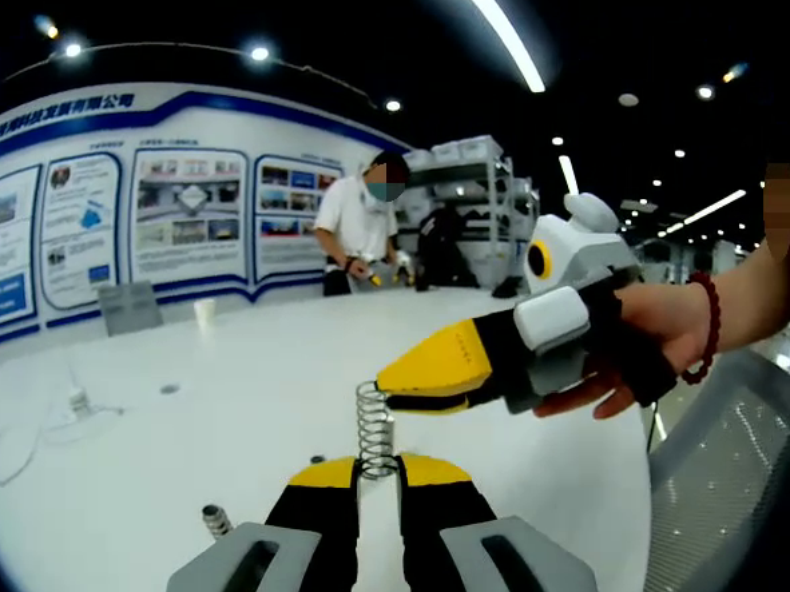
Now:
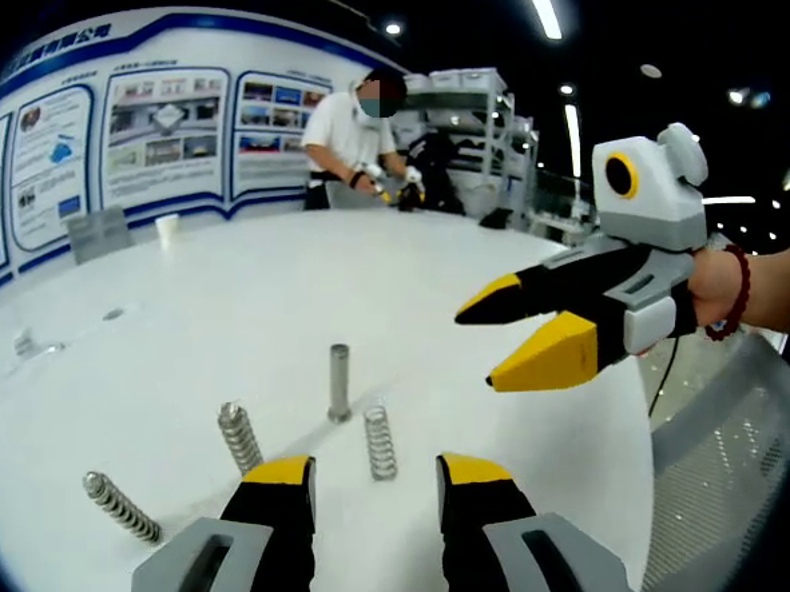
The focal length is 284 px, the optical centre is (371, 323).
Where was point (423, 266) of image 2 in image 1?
hidden
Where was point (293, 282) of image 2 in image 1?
[332, 365]
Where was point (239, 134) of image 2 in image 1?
[260, 218]
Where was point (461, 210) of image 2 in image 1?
[475, 282]
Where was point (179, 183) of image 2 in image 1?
[206, 264]
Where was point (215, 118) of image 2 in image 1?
[237, 201]
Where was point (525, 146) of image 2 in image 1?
[528, 205]
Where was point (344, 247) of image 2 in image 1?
[371, 332]
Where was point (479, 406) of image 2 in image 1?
[495, 449]
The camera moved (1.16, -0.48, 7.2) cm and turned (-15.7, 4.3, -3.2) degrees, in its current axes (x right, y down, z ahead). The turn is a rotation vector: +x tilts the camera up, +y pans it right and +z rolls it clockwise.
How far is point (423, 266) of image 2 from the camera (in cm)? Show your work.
Match in image 1: hidden, so can't triangulate
Estimated depth: about 52.4 cm
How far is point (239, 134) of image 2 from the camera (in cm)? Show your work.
Match in image 1: (260, 218)
Lens distortion: too large to triangulate
Estimated depth: about 164.7 cm
